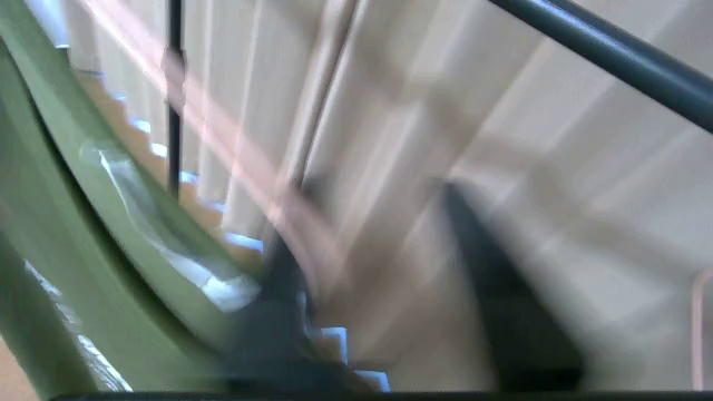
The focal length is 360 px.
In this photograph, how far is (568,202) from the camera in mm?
449

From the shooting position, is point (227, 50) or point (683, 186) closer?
point (683, 186)

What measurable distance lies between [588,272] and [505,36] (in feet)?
1.078

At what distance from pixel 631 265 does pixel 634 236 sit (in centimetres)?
4.5

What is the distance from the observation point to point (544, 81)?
1.288ft

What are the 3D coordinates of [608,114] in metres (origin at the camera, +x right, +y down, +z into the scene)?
(0.264, -0.093, 0.376)

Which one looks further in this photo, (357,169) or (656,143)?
(357,169)

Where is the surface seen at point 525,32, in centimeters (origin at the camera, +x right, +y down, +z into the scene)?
(17.8, -18.0, 38.1)

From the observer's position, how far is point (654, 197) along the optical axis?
397 millimetres

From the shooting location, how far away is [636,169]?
15.39 inches

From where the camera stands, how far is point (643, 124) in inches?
14.37

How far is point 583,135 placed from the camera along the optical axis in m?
0.400

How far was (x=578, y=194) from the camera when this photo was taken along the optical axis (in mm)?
438

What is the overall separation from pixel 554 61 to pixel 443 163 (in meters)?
0.186

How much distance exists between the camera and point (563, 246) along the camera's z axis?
1.598 feet

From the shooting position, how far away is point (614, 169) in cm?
40.2

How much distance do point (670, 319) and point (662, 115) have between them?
0.278 m

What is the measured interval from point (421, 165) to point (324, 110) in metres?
0.176

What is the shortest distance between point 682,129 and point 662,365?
346mm

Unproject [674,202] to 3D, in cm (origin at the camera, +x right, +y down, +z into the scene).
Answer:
(34.5, -0.1, 39.0)
